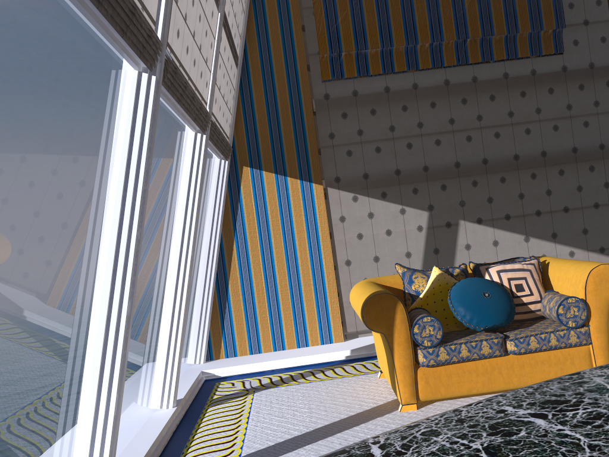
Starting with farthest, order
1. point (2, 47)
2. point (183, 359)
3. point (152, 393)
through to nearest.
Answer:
point (2, 47), point (183, 359), point (152, 393)

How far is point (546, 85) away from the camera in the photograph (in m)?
5.79

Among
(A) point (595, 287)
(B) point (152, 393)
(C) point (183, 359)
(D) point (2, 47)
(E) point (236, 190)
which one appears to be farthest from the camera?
(D) point (2, 47)

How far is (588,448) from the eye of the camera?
47cm

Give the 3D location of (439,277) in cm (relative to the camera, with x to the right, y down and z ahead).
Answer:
(93, 33, 397)

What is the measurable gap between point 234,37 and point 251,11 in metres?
0.76

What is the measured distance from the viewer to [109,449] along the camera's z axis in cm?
256

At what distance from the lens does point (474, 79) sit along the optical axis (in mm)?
5751

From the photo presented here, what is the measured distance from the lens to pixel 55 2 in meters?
23.3

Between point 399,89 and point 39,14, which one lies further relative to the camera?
point 39,14

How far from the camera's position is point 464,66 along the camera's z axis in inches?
226

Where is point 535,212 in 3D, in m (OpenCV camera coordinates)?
(2.41, -0.24, 5.78)

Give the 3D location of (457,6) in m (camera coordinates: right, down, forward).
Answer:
(1.50, -2.41, 5.59)

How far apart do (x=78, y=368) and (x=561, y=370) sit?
22305 mm

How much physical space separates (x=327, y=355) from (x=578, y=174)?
3.39m

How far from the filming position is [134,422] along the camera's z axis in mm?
8596

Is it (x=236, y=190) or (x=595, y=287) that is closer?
(x=595, y=287)

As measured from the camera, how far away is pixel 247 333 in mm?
5594

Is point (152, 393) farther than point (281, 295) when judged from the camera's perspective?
Yes

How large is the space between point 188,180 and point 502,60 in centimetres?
374

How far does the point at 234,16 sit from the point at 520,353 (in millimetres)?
3794

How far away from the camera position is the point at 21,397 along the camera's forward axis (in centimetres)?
2080

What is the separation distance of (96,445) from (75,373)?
21931 mm
